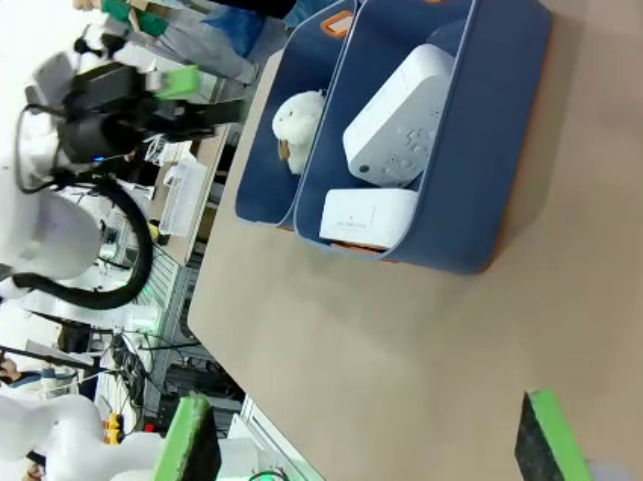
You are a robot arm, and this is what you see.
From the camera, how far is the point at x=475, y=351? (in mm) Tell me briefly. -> The estimated depth of the point at x=475, y=351 from the camera is 413 mm.
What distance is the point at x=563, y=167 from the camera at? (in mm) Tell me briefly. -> Seen from the camera, the point at x=563, y=167 lies at a depth of 385 mm.
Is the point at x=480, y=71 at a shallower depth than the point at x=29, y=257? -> yes
